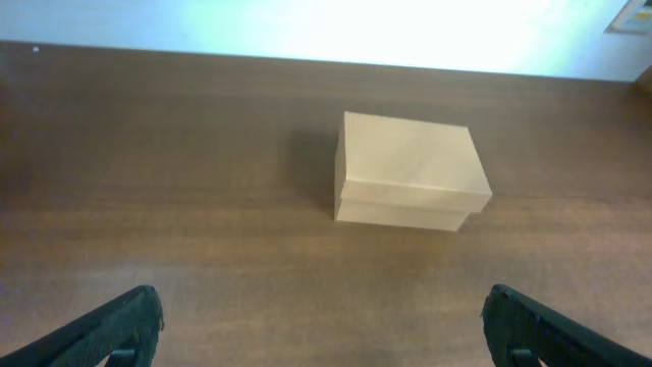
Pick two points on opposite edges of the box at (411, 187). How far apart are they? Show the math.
Physical span ≈ 16.0 cm
Opposite edges: (408, 227), (418, 121)
Span in pixels = √((418 - 408)² + (227 - 121)²) = 106 px
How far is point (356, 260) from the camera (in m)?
0.46
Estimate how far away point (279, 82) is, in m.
0.70
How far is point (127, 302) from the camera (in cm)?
8.0
